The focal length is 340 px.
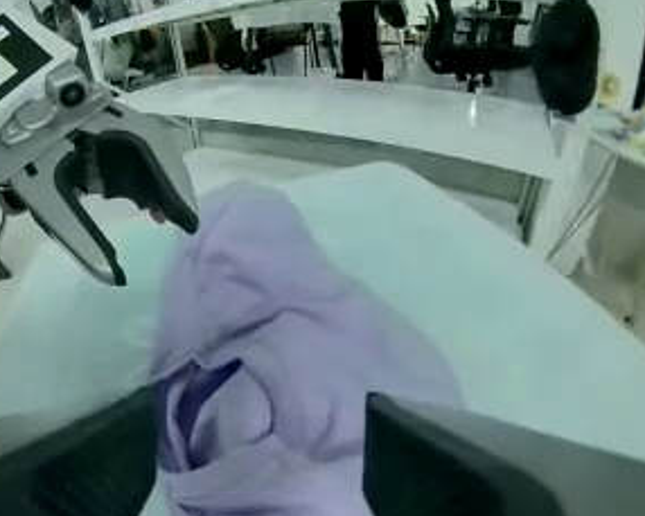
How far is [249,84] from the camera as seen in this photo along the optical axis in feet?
4.707

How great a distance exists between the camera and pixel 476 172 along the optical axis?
1455mm

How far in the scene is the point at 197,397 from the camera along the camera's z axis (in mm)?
239

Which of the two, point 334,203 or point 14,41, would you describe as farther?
point 334,203

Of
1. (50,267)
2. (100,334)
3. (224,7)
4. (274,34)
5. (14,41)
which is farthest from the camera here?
(274,34)

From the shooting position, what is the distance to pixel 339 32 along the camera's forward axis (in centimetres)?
215.9

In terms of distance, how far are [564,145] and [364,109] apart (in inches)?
23.58

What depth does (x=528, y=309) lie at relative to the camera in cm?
32.8

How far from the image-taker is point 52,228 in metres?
0.157

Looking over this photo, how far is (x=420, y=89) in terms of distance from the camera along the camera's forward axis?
126.9 centimetres

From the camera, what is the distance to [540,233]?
85.0cm

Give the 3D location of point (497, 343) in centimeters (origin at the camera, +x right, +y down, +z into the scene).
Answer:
(15.9, 7.8, 29.8)

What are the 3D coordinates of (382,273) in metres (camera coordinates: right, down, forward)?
(0.065, 0.017, 0.376)

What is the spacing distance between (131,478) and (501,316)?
0.335 metres

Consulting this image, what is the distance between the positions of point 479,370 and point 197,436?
0.228 metres

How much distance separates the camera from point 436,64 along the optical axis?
5.968 feet

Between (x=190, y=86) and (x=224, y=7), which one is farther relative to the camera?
(x=190, y=86)

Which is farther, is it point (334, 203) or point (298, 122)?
point (298, 122)

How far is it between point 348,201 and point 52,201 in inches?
15.72

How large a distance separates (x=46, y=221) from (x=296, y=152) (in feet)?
5.906

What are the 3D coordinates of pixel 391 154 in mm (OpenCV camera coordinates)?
(340, -494, 1609)

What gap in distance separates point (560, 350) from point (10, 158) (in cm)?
45.3

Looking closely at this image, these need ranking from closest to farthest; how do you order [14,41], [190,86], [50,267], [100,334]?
[14,41]
[100,334]
[50,267]
[190,86]
